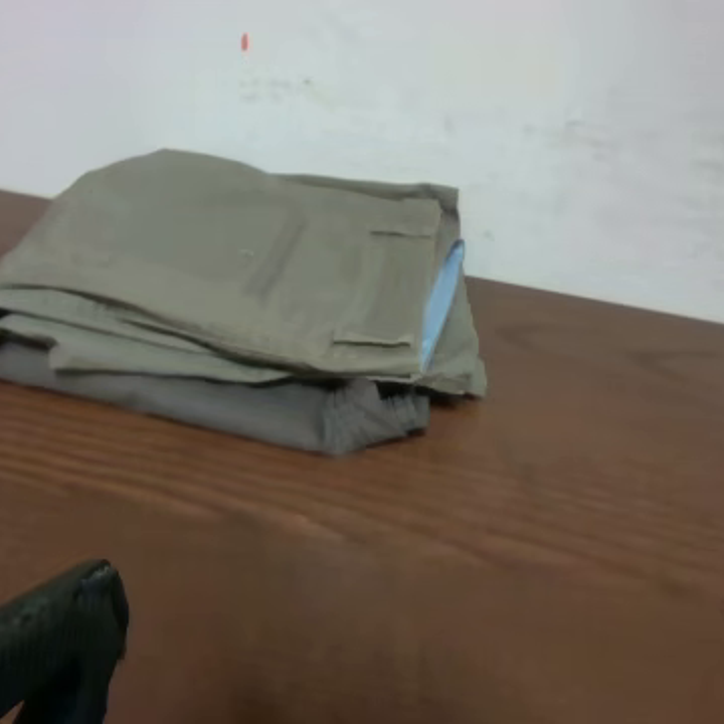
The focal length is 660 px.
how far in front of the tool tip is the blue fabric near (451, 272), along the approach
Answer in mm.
402mm along the approach axis.
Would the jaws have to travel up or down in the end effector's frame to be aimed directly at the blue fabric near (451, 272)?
Go down.
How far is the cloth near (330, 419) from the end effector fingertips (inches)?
roughly 11.1in
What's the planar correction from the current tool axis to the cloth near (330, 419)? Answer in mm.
It's 59mm left and 119mm down.
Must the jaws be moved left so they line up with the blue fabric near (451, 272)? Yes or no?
no
